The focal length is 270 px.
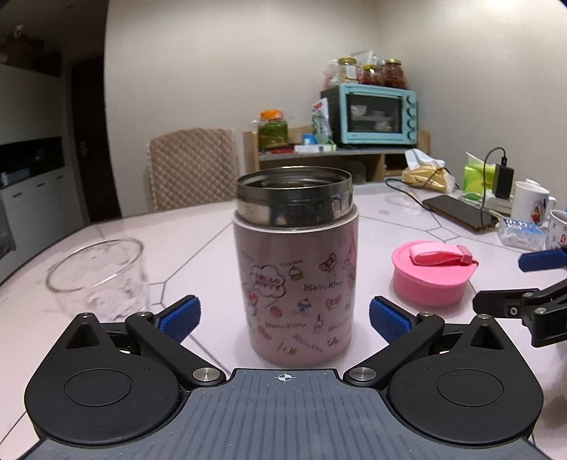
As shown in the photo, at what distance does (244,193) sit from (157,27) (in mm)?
1470

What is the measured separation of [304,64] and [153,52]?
0.81 meters

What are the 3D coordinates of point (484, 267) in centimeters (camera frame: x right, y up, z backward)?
(25.7, -4.4, -26.9)

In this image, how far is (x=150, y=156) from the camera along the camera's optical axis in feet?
3.50

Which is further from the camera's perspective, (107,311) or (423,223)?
(423,223)

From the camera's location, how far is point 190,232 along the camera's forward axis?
1.461ft

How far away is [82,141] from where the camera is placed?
2.19m

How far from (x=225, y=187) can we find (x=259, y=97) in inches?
19.92

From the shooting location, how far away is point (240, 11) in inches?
40.34

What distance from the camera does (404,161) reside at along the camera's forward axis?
1222 mm

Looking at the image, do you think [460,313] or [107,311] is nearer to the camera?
[107,311]

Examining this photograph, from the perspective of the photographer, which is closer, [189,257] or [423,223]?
[189,257]

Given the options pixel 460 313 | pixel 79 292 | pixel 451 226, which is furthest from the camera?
pixel 451 226

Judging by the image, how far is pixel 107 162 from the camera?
233.3 cm

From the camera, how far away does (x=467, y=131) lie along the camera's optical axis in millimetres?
887

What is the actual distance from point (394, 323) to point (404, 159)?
130.9cm

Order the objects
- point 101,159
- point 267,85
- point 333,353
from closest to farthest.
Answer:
point 333,353, point 267,85, point 101,159

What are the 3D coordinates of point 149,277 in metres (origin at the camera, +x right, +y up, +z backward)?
(-0.173, -0.057, -0.306)

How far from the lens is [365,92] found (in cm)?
106.3

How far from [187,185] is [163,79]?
59.0 cm

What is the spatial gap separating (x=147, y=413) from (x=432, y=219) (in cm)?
49.3

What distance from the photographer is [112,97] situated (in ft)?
3.39

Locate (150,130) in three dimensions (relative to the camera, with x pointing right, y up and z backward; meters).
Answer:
(-0.685, 0.526, -1.159)
